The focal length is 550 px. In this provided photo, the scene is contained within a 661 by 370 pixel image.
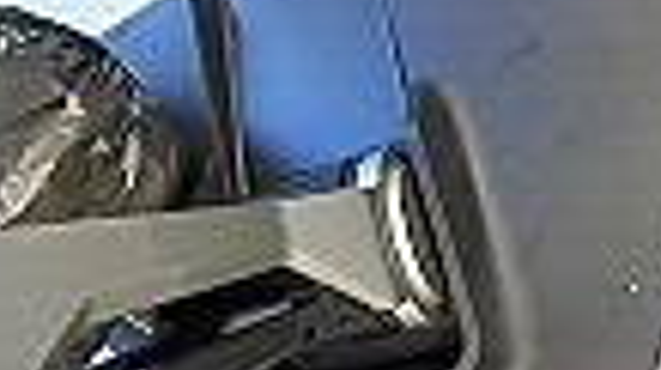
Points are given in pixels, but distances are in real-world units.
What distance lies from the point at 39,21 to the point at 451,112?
29.4 centimetres

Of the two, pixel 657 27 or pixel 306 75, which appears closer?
pixel 657 27

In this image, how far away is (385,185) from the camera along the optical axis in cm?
34.4

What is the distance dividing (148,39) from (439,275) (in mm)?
380

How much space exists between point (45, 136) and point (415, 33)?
26.1 cm

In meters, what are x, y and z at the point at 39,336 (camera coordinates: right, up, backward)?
(-0.083, -0.044, -0.165)

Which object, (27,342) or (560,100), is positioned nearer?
(27,342)

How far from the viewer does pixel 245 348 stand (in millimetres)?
238

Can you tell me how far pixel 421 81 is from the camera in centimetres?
41.2

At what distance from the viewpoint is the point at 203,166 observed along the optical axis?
513 mm

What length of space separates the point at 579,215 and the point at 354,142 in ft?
0.601

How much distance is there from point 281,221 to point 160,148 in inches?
7.45

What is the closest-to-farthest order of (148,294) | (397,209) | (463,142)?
(148,294) → (397,209) → (463,142)

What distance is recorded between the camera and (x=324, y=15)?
48.1 cm

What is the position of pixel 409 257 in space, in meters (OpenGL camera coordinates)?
(0.049, -0.045, -0.338)

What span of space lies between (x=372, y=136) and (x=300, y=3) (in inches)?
5.95

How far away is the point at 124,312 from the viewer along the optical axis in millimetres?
185

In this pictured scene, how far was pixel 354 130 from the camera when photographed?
451 mm

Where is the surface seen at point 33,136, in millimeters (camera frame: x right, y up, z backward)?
(-173, 29, -339)

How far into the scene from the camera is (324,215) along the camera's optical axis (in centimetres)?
29.5

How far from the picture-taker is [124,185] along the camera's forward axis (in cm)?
38.2

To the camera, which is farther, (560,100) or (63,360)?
(560,100)

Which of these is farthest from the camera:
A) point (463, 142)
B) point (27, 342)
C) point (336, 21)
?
point (336, 21)
